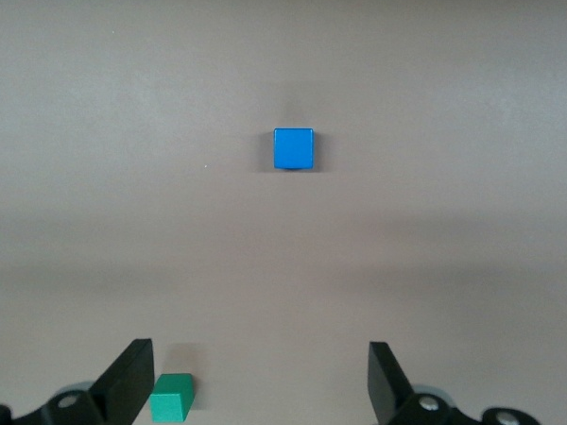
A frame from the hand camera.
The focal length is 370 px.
Depth to the spot at pixel (181,122), please. Measure in cm. Tell me briefly.

Its depth is about 50.6 cm.

Taking 100 cm as the threshold, is the spot at pixel (297,98) beyond it from the camera?

no

What's the range from the camera to the spot at pixel (459,317)? Measure in cm. Tell me briefly.

It's roughly 54.2 cm from the lens.

